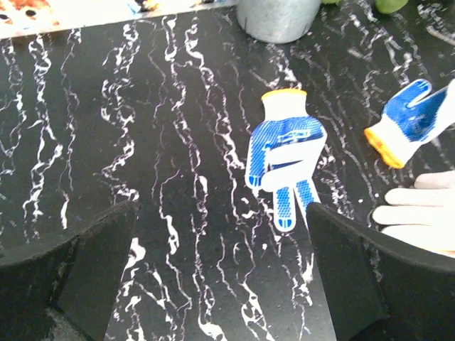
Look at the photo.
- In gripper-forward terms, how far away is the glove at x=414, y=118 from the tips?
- 26.8 cm
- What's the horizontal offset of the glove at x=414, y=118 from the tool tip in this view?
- right by 30.4 cm
